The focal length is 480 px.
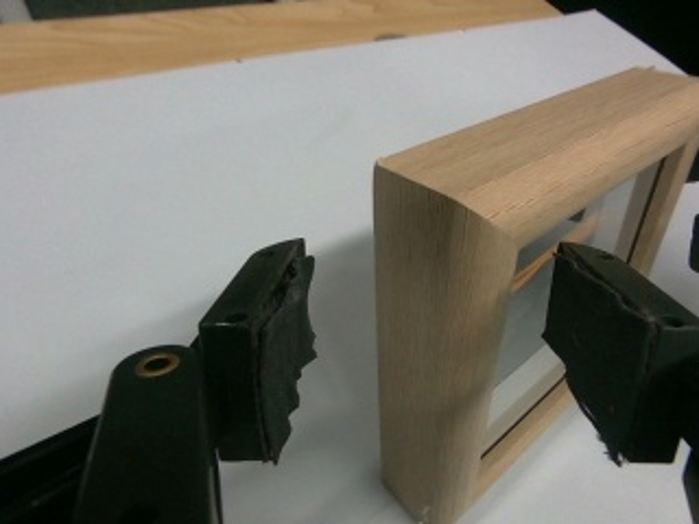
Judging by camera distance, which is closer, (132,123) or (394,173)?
(394,173)

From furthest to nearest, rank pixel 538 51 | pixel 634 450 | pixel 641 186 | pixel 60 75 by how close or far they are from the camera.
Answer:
pixel 538 51 → pixel 60 75 → pixel 641 186 → pixel 634 450

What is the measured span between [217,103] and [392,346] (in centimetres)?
21.9

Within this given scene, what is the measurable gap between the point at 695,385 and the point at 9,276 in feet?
0.718

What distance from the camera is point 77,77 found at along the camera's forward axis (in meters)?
0.295

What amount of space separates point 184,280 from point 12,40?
0.730ft

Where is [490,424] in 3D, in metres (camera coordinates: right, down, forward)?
(0.043, 0.050, 0.142)

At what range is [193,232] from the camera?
218 mm

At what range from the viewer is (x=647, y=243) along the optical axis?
0.162 meters

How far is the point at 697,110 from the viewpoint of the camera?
126mm

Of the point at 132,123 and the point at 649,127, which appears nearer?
the point at 649,127

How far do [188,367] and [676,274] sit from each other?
289mm

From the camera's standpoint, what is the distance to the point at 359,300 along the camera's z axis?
0.695 ft

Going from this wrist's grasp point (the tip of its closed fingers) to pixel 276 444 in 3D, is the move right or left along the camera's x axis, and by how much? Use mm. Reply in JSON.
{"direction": "left", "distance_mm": 31}

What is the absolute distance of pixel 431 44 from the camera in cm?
36.8

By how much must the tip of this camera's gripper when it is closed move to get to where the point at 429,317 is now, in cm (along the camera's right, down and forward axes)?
(-0.4, 0.3, -2.4)

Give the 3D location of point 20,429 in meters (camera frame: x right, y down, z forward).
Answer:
(-0.104, 0.053, 0.159)

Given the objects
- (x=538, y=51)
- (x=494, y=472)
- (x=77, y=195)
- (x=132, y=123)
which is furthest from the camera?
(x=538, y=51)

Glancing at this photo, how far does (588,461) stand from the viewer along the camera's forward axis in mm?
185

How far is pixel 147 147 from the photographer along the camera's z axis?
0.799 feet

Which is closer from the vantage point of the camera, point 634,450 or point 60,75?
point 634,450

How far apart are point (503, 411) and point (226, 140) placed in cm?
19.6

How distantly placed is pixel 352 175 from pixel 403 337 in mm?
174

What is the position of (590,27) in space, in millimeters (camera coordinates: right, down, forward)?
(246, -239, 462)

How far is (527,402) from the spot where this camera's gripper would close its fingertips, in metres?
0.067

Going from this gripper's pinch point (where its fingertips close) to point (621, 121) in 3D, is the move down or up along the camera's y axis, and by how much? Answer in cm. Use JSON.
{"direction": "up", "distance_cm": 3.9}

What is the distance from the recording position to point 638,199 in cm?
14.2
